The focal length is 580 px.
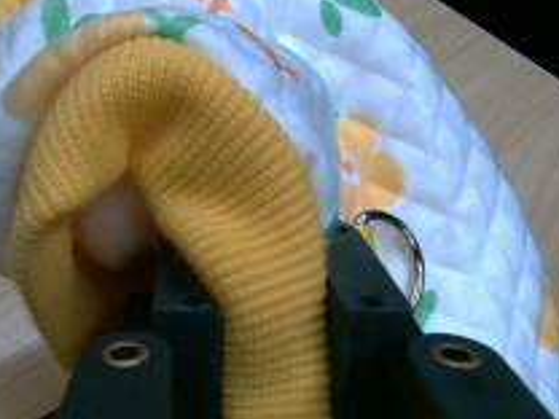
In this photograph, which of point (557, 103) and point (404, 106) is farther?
point (557, 103)

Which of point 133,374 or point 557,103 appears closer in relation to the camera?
point 133,374

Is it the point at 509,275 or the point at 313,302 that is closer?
the point at 313,302

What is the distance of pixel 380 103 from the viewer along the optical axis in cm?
13.3

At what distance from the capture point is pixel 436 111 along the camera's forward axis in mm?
137

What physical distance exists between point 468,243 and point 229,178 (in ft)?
0.227

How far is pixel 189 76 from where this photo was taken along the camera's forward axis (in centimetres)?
7.5

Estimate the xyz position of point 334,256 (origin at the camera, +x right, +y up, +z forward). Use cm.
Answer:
(0.8, -0.7, 9.0)

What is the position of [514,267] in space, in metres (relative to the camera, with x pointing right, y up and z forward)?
(0.049, -0.012, 0.130)

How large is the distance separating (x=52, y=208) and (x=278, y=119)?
3.3 centimetres

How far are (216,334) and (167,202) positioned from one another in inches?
0.76

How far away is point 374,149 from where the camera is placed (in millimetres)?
133

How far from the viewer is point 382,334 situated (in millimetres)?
78

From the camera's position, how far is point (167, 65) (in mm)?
75

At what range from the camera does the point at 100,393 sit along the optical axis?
62 millimetres

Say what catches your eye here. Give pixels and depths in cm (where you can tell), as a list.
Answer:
- small metal ring (396, 251)
- yellow ribbed hem (221, 159): 7.9 cm

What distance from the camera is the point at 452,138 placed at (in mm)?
138

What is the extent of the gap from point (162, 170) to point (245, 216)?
1.3 cm
